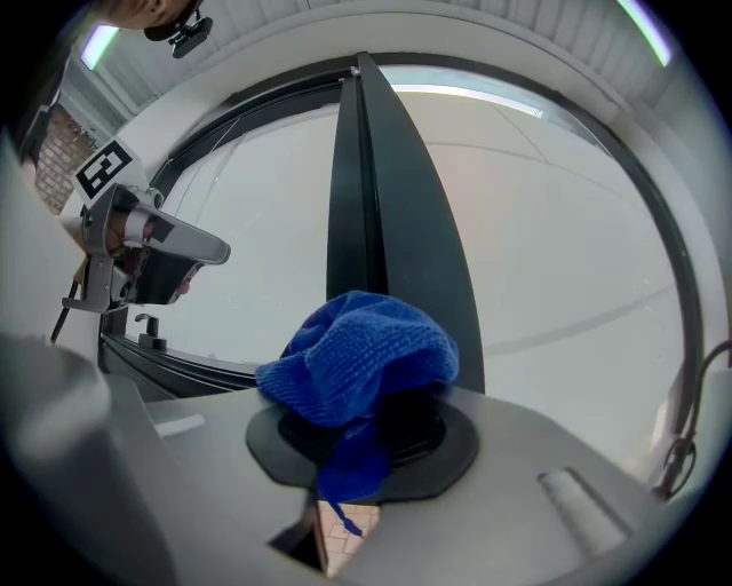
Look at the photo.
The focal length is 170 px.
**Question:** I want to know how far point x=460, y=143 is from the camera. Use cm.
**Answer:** Depth: 28.6cm.

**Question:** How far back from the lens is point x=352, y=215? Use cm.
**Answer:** Approximately 14.4cm.

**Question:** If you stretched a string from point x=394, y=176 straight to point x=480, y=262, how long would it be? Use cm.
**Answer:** Estimated: 16.4cm.

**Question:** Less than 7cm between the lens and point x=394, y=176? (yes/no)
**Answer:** No.

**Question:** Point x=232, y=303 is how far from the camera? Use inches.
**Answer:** Roughly 9.1in from the viewpoint.

